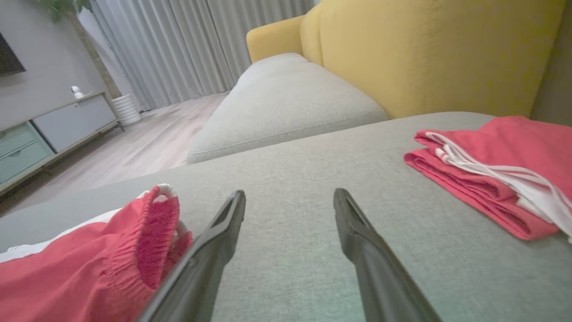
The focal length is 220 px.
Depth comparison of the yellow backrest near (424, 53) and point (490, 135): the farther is the yellow backrest near (424, 53).
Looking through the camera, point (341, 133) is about 391 millimetres away.
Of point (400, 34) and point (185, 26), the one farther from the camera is point (185, 26).
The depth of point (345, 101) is 581 millimetres.
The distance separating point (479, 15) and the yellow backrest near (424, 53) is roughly 105 millimetres.
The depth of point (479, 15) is 385 millimetres.
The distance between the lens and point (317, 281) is 159 millimetres.
